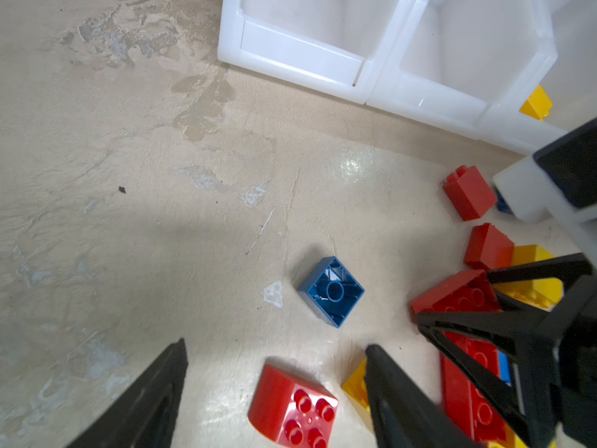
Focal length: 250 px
Query: In the camera's view, which way would the blue lego at pixel (330, 290) need to slide to line up with the yellow brick at pixel (536, 108): left or right?
Result: Right
Query: In a copy of this image mirrored top-to-bottom, is the yellow brick at pixel (536, 108) to the right or left of the blue lego at pixel (330, 290)?
Result: Right
Query: In OpenGL-style texture coordinates with v = 0 at the bottom of the image, which has the greater v, the yellow brick at pixel (536, 108) or the blue lego at pixel (330, 290)?
Result: The yellow brick
